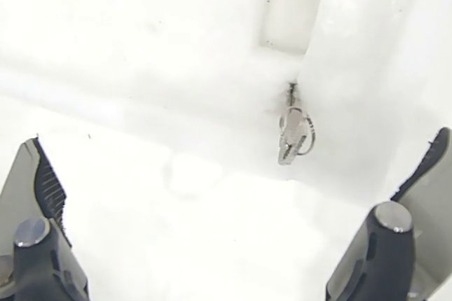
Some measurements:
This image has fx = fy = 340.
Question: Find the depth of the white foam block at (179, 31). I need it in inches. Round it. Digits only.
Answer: 6

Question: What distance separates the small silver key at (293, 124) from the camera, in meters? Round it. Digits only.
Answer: 0.15

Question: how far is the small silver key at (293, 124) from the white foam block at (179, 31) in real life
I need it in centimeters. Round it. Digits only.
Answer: 7

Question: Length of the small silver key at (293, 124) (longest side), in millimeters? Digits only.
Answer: 32

